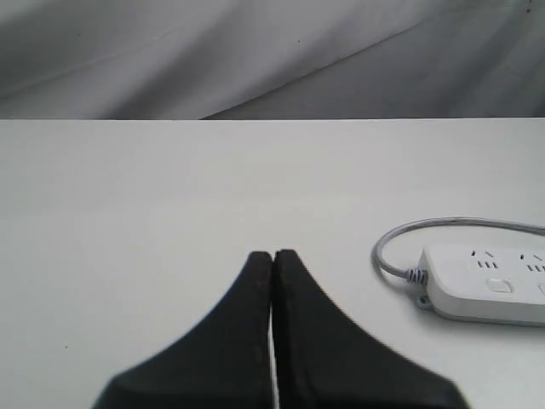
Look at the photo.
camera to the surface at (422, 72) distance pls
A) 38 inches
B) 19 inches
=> A
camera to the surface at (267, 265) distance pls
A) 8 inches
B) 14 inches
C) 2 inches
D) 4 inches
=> D
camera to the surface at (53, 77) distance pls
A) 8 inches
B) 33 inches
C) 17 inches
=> B
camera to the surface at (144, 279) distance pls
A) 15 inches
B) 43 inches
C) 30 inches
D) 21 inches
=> A
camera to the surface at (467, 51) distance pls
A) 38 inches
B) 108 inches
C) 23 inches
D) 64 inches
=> A
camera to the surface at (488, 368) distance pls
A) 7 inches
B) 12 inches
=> B
